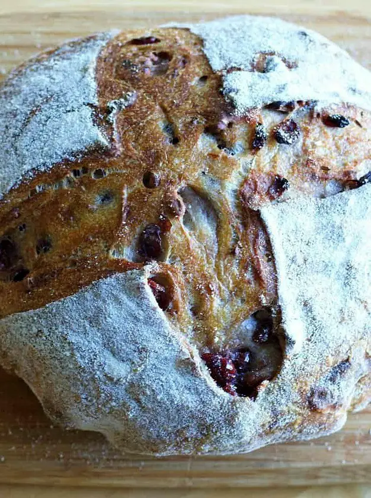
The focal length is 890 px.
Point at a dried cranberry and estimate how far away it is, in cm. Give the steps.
Location: (151, 242)
Edge pixels: (150, 258), (152, 223)
Span in the image = sqrt((152 - 150)^2 + (258 - 223)^2) = 35 px
Actual span: about 1.5 cm
Distance from the camera = focal length * actual span / span in the image = 890 * 1.5 / 35 = 38.1 cm
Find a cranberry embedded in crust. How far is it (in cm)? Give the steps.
Location: (220, 369)
Edge pixels: (208, 353), (231, 388)
Span in the image = sqrt((231 - 208)^2 + (388 - 353)^2) = 42 px
Actual span: about 1.8 cm
Distance from the camera = focal length * actual span / span in the image = 890 * 1.8 / 42 = 38.1 cm
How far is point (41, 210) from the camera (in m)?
0.379
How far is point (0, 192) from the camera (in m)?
0.382
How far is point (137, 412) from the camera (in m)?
0.381
